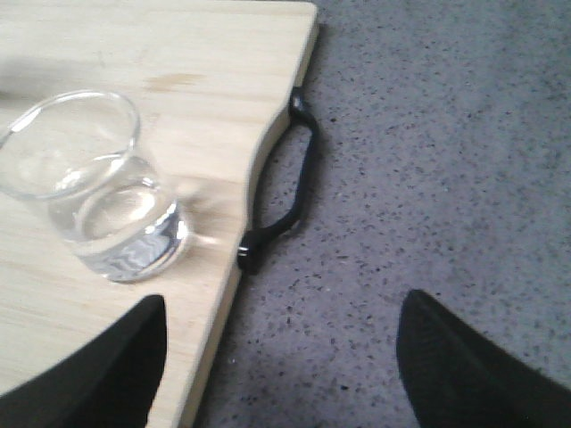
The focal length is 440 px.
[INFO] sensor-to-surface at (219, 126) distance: 22.4 cm
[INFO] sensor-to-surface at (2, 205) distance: 20.5 cm
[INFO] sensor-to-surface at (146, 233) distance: 16.1 cm
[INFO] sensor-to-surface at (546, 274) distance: 17.8 cm
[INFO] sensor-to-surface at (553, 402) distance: 6.7 cm
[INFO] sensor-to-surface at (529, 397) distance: 6.9 cm
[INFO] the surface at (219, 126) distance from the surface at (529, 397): 18.6 cm
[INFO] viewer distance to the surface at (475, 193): 20.5 cm
